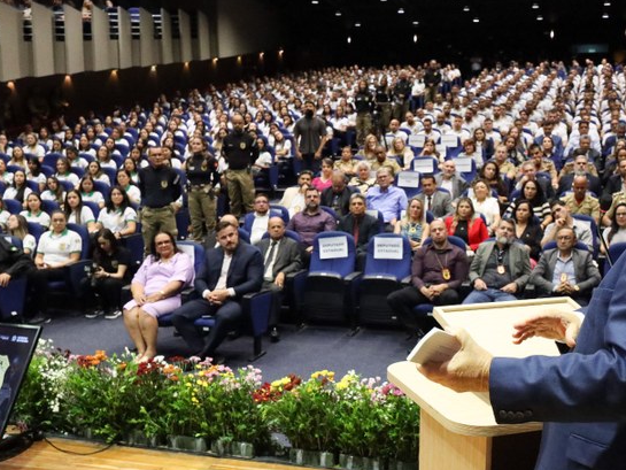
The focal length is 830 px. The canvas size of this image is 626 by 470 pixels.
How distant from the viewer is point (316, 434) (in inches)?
154

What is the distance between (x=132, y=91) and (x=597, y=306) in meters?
24.5

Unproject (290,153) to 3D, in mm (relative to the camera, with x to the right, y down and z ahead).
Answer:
(-387, -1386, 14192)

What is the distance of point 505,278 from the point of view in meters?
6.97

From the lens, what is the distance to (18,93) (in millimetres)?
20556

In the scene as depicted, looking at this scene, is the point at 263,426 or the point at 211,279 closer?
the point at 263,426

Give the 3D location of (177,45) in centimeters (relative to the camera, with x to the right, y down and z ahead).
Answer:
(-410, -575, 2553)

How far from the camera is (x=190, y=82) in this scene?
27196 mm

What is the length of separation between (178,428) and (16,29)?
1601 cm

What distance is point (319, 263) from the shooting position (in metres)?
7.94

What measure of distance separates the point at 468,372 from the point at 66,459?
9.91ft

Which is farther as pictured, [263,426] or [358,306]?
[358,306]

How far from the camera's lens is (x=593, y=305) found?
4.57ft

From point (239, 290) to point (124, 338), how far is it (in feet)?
4.80

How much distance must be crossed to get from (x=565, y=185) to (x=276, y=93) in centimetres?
1495

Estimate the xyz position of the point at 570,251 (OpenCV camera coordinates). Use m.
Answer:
(2.13, 0.13, 6.79)

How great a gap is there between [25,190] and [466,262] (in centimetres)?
678

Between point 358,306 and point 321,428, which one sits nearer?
point 321,428

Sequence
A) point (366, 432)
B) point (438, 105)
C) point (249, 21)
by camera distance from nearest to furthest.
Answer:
point (366, 432)
point (438, 105)
point (249, 21)

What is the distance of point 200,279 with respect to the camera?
731cm

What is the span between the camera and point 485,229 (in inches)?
312

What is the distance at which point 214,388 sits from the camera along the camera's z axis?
4143 millimetres

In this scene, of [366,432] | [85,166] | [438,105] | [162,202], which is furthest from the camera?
[438,105]
